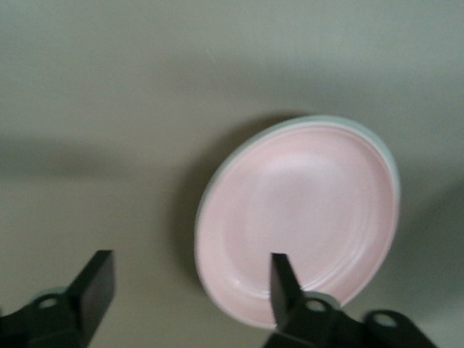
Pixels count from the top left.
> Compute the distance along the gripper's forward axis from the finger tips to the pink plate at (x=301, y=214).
152 millimetres.
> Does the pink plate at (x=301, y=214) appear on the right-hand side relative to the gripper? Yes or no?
Yes.
